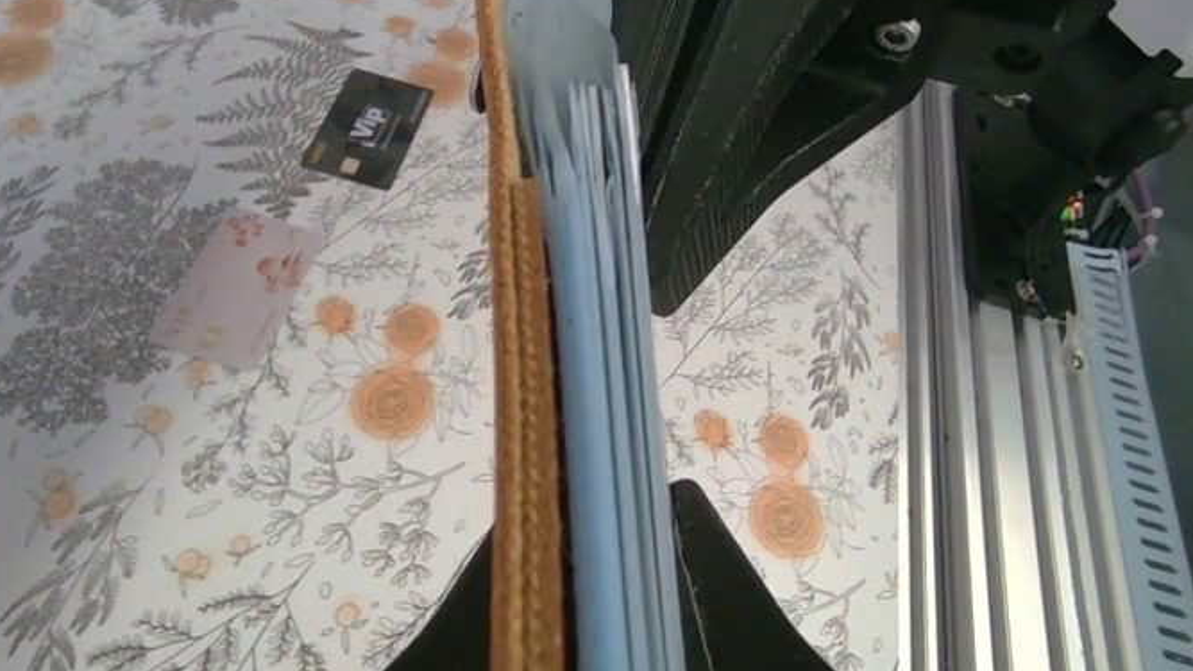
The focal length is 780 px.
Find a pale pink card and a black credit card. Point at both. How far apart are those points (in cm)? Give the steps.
Pale pink card: at (217, 326), depth ≈ 37.9 cm
Black credit card: at (369, 126), depth ≈ 46.7 cm
Difference in the image plane ≈ 12.2 cm
Depth difference = 46.7 − 37.9 = 8.8 cm
Distance = √(difference in the image plane² + depth difference²) = √(12.2² + 8.8²) = 15.0 cm
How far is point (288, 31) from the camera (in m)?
0.496
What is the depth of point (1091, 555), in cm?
40.5
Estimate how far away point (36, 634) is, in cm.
29.7
